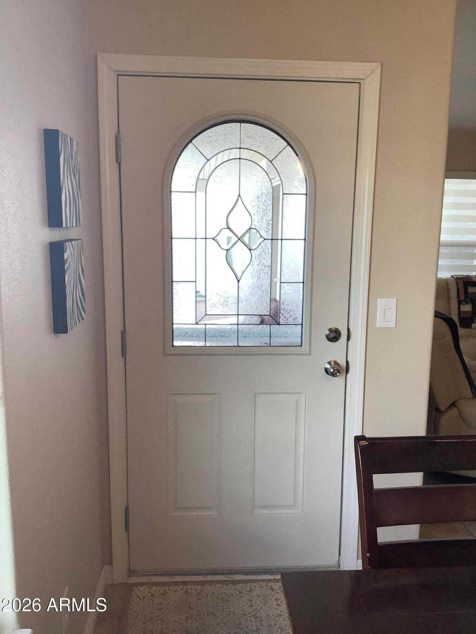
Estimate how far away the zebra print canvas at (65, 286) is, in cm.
172.5
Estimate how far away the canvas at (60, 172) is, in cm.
167.5
